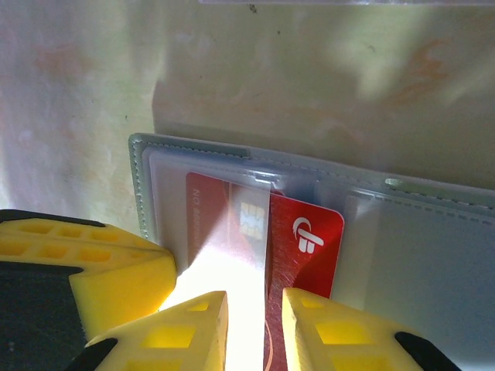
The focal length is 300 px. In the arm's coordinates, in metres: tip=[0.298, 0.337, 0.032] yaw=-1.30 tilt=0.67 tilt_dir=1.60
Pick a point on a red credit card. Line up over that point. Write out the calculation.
Red credit card: at (309, 233)
Where the gripper would land: (268, 292)
Gap right in the image ≈ 0.014 m
Gap up in the image ≈ 0.025 m
Image right, in the arm's axes = (cos(yaw), sin(yaw)) = (cos(-1.30), sin(-1.30)) = (0.267, -0.964)
Image up, in the arm's axes = (-sin(yaw), cos(yaw)) = (0.964, 0.267)
Move = gap right × image right + gap up × image up = 0.014 × (0.267, -0.964) + 0.025 × (0.964, 0.267) = (0.028, -0.007) m
New position = tip + move = (0.298, 0.337) + (0.028, -0.007) = (0.326, 0.330) m
Distance to move = √(0.028² + (-0.007)²) = 0.029 m
Lined up before the move (within 0.02 m)? 0.029 ≥ 0.02, so no
